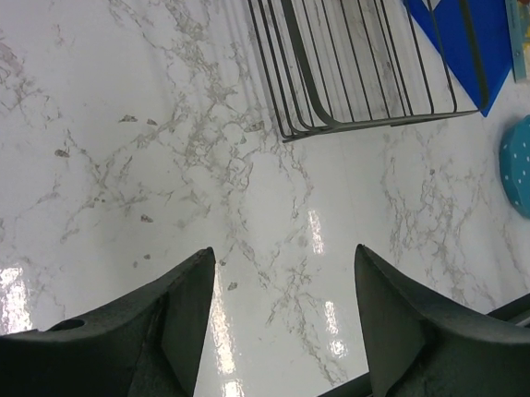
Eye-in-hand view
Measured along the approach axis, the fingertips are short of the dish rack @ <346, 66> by 35.7 cm.
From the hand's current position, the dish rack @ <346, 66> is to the right.
